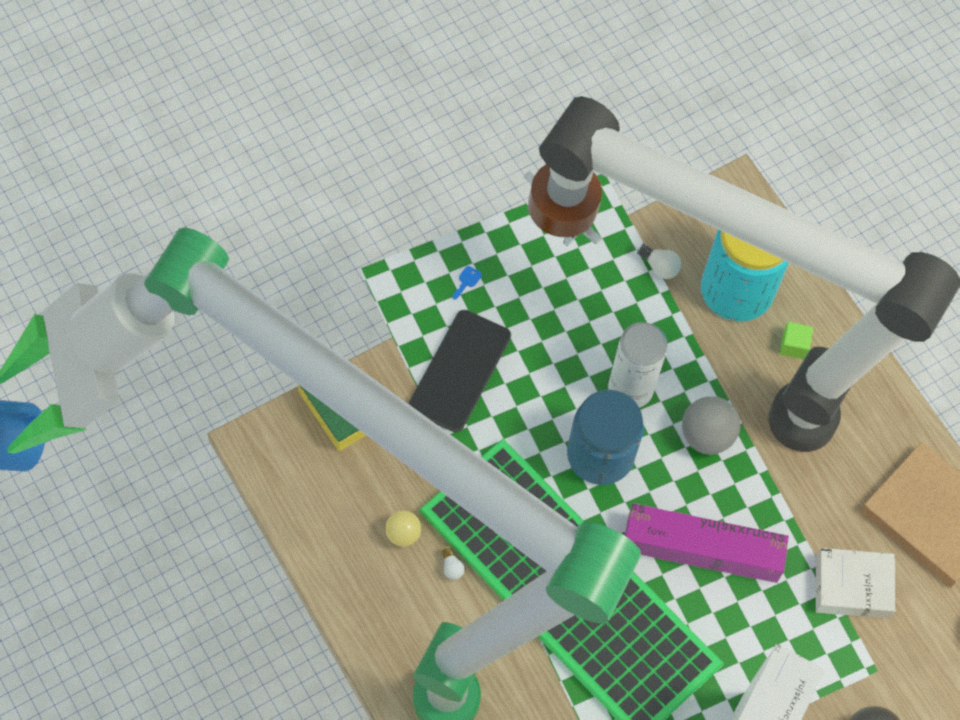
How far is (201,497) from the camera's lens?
2.983 m

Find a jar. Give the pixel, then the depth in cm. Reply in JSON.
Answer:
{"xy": [740, 278], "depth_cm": 230.5}

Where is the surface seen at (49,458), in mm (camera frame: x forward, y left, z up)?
(2997, 639, -146)

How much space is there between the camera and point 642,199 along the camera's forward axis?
126.66 inches

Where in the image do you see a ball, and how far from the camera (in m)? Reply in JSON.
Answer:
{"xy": [711, 425], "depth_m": 2.285}

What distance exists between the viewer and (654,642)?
222.9 centimetres

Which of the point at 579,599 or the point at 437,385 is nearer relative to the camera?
the point at 579,599

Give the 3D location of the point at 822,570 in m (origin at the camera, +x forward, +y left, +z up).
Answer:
(2.258, -0.383, -0.236)

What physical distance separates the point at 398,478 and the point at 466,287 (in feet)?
0.840

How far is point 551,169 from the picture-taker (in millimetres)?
2172

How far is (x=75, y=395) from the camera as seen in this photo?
6.469 ft

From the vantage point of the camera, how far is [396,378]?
7.749ft

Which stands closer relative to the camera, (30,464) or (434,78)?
(30,464)

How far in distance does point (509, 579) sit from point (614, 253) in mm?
438

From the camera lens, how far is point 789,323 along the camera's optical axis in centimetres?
237.9

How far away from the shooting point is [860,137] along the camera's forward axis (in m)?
3.281

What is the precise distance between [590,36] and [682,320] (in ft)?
3.446

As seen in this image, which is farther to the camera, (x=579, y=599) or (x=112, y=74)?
(x=112, y=74)

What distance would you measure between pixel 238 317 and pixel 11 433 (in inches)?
15.70
